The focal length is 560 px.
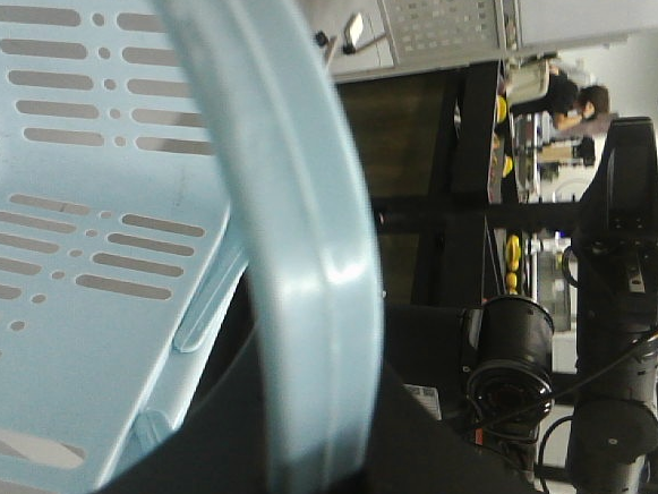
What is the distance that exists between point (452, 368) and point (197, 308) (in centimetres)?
22.6

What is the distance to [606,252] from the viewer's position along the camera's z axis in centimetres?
35.1

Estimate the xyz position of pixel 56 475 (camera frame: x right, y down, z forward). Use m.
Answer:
(-0.107, 0.090, 0.223)

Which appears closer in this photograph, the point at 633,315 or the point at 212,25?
the point at 212,25

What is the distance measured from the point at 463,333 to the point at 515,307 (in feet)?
0.175

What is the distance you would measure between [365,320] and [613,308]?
1.109ft

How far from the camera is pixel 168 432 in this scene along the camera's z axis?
0.793ft

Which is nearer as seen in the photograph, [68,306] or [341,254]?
[341,254]

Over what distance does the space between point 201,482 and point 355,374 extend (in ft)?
0.069

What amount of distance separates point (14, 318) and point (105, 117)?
0.113 metres

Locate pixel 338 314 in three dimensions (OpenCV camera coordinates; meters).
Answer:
(0.001, 0.008, 0.065)

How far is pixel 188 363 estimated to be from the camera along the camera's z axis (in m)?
0.269

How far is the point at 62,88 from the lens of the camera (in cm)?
29.0

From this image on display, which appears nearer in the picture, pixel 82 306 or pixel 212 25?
pixel 212 25

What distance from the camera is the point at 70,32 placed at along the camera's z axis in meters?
0.273

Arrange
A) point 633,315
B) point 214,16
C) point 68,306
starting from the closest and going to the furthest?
point 214,16, point 68,306, point 633,315

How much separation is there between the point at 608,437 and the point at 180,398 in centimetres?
29.6

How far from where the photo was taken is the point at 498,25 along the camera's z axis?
1.759m

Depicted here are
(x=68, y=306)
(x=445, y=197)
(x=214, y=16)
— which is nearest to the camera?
(x=214, y=16)

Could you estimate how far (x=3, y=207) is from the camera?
0.314 meters

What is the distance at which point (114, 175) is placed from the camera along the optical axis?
0.311 metres

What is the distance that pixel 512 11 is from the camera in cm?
171.4

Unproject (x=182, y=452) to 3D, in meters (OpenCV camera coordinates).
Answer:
(-0.018, 0.025, 0.069)
